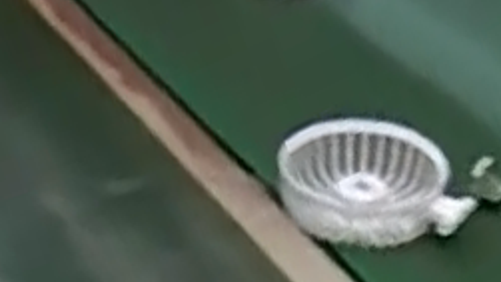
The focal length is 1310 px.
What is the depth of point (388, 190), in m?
0.708
